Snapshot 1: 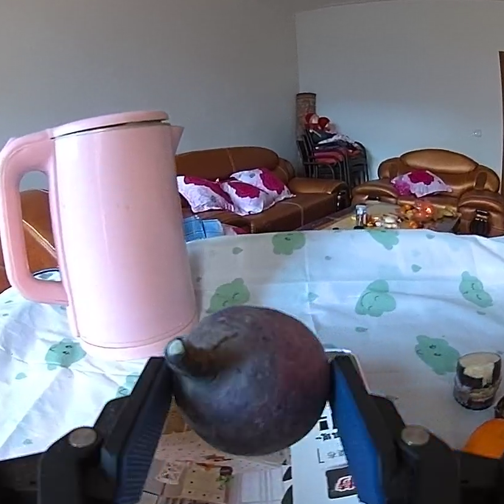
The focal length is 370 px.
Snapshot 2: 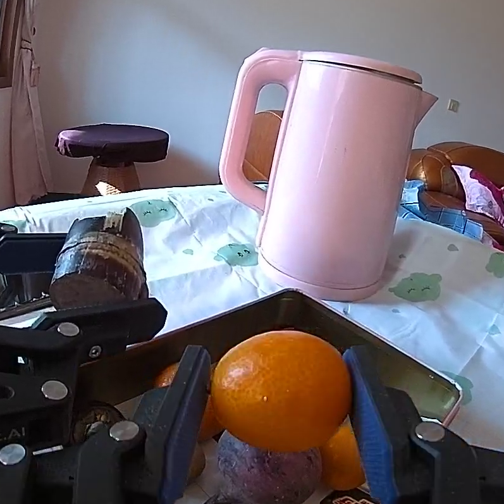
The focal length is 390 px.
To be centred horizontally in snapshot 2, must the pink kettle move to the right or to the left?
Left
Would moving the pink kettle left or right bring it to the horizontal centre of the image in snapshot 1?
Right
